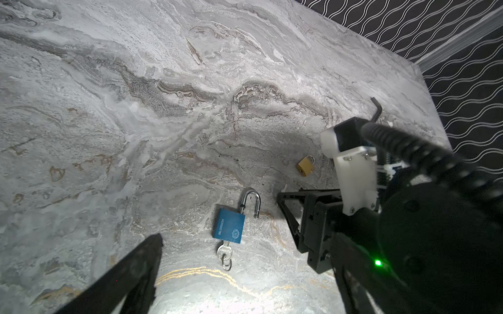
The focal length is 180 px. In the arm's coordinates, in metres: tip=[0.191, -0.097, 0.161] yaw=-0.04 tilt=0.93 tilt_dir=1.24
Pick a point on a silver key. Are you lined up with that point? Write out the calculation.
Silver key: at (224, 251)
Spot straight below the gripper: (201, 237)
Offset right in the picture ≈ 0.030 m
Offset up in the picture ≈ -0.016 m
Picture right, in the arm's axes = (cos(yaw), sin(yaw)) = (cos(-0.04), sin(-0.04)) = (0.999, -0.040)
Picture up, in the arm's axes = (-sin(yaw), cos(yaw)) = (0.040, 0.999)
Move = offset right * picture right + offset up * picture up = 0.030 * (0.999, -0.040) + (-0.016) * (0.040, 0.999) = (0.029, -0.017) m
Goal = tip + move = (0.191, -0.097) + (0.029, -0.017) = (0.220, -0.114) m
Length of the move = sqrt(0.029^2 + (-0.017)^2) = 0.034 m
Lined up (within 0.02 m)? 0.034 >= 0.02, so no
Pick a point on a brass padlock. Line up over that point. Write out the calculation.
Brass padlock: at (304, 165)
Spot straight below the gripper: (201, 237)
Offset right in the picture ≈ 0.167 m
Offset up in the picture ≈ 0.105 m
Picture right, in the arm's axes = (cos(yaw), sin(yaw)) = (cos(-0.04), sin(-0.04)) = (0.999, -0.040)
Picture up, in the arm's axes = (-sin(yaw), cos(yaw)) = (0.040, 0.999)
Move = offset right * picture right + offset up * picture up = 0.167 * (0.999, -0.040) + 0.105 * (0.040, 0.999) = (0.171, 0.098) m
Goal = tip + move = (0.191, -0.097) + (0.171, 0.098) = (0.362, 0.001) m
Length of the move = sqrt(0.171^2 + 0.098^2) = 0.197 m
Lined up to begin with (within 0.02 m)? 0.197 >= 0.02, so no
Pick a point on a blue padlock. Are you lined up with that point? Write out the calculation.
Blue padlock: at (228, 225)
Spot straight below the gripper: (201, 237)
Offset right in the picture ≈ 0.032 m
Offset up in the picture ≈ 0.012 m
Picture right, in the arm's axes = (cos(yaw), sin(yaw)) = (cos(-0.04), sin(-0.04)) = (0.999, -0.040)
Picture up, in the arm's axes = (-sin(yaw), cos(yaw)) = (0.040, 0.999)
Move = offset right * picture right + offset up * picture up = 0.032 * (0.999, -0.040) + 0.012 * (0.040, 0.999) = (0.032, 0.011) m
Goal = tip + move = (0.191, -0.097) + (0.032, 0.011) = (0.223, -0.086) m
Length of the move = sqrt(0.032^2 + 0.011^2) = 0.034 m
Lined up (within 0.02 m)? 0.034 >= 0.02, so no
